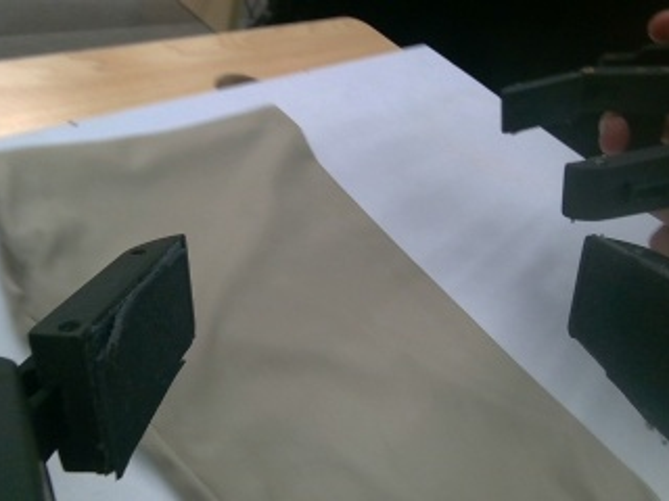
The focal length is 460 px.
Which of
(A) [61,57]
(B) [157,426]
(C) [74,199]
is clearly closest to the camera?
(B) [157,426]

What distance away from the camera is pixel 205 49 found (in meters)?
0.405

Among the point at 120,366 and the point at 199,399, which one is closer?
the point at 120,366

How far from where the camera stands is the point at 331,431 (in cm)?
19.8

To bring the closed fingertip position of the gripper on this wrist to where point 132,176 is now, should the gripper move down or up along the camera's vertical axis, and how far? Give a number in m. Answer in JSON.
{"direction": "up", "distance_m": 0.044}

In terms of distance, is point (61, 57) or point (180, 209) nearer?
point (180, 209)

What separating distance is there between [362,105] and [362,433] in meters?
0.276

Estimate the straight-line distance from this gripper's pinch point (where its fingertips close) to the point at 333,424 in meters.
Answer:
0.116

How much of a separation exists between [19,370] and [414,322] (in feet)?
0.689

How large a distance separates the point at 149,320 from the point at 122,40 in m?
1.793

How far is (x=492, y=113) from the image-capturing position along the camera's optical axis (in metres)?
0.452

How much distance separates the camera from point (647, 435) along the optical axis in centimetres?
25.3

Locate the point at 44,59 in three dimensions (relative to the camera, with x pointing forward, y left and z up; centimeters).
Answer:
(32.7, 21.1, 13.9)

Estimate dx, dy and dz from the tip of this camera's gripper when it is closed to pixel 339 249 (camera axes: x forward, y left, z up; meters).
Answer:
(0.158, 0.007, 0.003)

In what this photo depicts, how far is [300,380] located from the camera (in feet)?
0.683

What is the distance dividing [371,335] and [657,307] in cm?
16.7

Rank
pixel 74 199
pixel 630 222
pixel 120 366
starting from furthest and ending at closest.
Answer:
pixel 630 222 > pixel 74 199 > pixel 120 366

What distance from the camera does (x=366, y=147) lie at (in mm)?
349

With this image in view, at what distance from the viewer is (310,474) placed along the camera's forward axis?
18.3cm

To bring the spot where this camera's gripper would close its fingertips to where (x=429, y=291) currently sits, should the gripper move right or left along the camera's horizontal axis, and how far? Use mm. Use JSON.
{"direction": "right", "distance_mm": 47}

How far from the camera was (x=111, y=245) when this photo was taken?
22.3 cm

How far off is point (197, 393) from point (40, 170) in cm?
14.9

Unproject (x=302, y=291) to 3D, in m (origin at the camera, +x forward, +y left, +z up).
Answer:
(0.241, 0.017, -0.022)

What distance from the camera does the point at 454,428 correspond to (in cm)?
21.7

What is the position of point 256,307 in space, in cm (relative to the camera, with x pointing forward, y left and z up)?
(22.6, 3.9, -2.9)

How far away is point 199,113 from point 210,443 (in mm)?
220
